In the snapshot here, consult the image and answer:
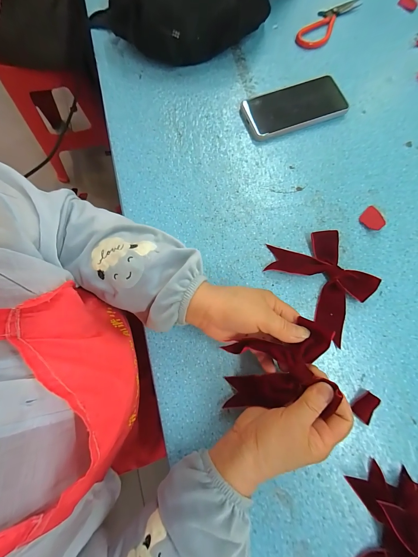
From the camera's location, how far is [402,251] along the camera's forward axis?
0.357m

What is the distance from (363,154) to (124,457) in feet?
1.957

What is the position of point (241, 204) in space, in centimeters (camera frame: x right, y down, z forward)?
(4.9, -11.0, 37.2)

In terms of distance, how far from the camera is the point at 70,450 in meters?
0.216

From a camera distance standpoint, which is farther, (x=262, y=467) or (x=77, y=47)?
(x=77, y=47)

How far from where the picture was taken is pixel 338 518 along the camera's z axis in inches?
11.06

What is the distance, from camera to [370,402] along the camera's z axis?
30.6 cm

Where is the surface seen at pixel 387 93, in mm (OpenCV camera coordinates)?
(300, -312, 419)

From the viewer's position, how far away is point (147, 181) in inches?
14.92

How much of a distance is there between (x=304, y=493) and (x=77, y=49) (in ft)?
3.543

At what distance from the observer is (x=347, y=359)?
0.322 m

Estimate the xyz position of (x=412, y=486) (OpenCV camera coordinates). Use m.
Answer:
(0.225, 0.230, 0.275)

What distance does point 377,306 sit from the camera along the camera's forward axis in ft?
1.113

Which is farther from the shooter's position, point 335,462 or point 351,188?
point 351,188

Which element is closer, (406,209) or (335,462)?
(335,462)

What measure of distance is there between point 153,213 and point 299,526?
425 millimetres

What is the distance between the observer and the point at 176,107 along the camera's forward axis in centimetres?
41.0

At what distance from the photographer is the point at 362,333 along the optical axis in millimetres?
331

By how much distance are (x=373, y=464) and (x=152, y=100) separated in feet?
1.982

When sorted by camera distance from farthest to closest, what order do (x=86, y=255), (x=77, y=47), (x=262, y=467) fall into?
(x=77, y=47)
(x=86, y=255)
(x=262, y=467)

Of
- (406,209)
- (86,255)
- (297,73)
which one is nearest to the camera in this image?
(86,255)

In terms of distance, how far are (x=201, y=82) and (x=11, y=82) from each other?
0.719m

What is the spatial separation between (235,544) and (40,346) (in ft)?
0.771
